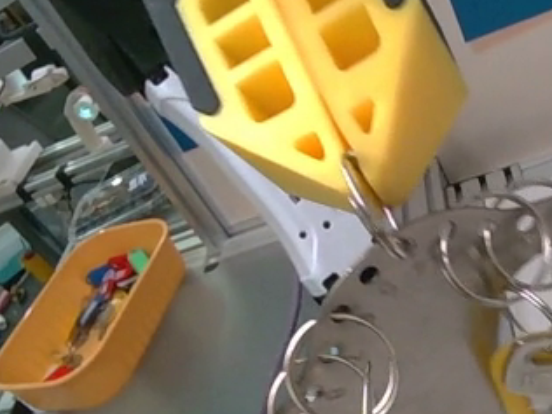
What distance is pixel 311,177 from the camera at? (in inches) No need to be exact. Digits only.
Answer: 5
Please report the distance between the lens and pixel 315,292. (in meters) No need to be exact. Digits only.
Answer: 0.50
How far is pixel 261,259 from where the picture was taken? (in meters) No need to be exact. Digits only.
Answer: 0.82
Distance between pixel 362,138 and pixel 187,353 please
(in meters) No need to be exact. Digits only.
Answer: 0.66
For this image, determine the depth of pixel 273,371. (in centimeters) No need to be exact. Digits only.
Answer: 67
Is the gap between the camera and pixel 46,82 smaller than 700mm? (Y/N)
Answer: N.
